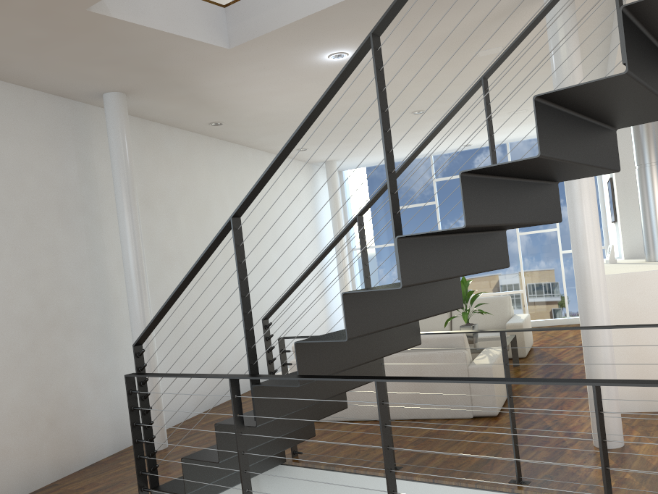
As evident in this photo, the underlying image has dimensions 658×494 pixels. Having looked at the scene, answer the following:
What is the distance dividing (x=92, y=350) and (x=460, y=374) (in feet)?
7.97

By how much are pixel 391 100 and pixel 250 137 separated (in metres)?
1.52

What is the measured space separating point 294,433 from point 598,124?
213cm

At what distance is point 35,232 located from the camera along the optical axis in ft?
12.9

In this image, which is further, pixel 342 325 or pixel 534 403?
pixel 342 325

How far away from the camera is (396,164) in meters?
8.91

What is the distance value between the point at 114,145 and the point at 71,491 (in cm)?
217

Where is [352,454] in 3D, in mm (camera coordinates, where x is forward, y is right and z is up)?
(3647, 133, -1193)

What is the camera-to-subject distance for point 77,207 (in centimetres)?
430

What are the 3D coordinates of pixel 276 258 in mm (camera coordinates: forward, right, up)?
(6955, -571, -123)

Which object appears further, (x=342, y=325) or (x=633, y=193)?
(x=342, y=325)

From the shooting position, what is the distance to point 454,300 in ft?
9.44

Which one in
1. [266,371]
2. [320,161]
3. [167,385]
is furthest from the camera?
[320,161]

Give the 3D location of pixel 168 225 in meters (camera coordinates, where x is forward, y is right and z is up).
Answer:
(5.21, -1.30, 0.17)

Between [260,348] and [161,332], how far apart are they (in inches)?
62.7

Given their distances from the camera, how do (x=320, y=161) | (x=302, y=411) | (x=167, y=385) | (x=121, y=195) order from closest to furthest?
(x=302, y=411) < (x=121, y=195) < (x=167, y=385) < (x=320, y=161)

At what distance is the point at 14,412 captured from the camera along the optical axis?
3627 millimetres

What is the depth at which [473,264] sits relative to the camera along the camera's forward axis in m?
2.52

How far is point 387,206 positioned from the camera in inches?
353

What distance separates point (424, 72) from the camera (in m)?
4.71

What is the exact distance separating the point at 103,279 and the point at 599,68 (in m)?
4.12

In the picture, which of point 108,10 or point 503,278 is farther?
point 503,278

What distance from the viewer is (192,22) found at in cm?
356
